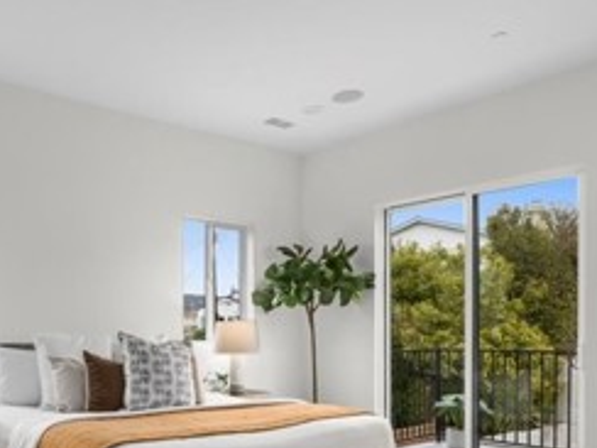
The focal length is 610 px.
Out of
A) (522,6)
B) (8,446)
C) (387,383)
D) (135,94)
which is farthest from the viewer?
(387,383)

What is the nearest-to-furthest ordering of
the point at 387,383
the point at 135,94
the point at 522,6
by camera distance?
the point at 522,6 < the point at 135,94 < the point at 387,383

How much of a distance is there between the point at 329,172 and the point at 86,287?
2.79 m

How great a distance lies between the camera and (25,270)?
412cm

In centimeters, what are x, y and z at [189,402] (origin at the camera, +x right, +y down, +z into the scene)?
(-68, 112, 363)

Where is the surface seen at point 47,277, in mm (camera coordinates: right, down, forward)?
(-1875, 383, 4247)

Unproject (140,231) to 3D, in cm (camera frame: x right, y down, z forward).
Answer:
(-134, 6, 500)

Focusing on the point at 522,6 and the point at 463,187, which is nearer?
the point at 522,6

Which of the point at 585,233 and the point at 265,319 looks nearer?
the point at 585,233

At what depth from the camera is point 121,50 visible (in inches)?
156

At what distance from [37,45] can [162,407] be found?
2.38 metres

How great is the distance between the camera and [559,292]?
4991 millimetres

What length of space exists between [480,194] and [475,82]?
85 cm

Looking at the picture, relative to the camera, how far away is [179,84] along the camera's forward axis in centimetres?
460

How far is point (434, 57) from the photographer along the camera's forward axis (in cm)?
455

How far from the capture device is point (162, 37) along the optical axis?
3881mm

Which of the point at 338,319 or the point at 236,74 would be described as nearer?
the point at 236,74

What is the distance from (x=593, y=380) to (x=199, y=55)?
340cm

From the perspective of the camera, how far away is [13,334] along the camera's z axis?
13.0 feet

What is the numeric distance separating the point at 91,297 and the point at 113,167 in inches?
42.8

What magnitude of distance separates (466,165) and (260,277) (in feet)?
6.47

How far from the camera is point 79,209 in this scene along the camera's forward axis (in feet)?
15.0

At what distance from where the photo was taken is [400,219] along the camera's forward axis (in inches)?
231
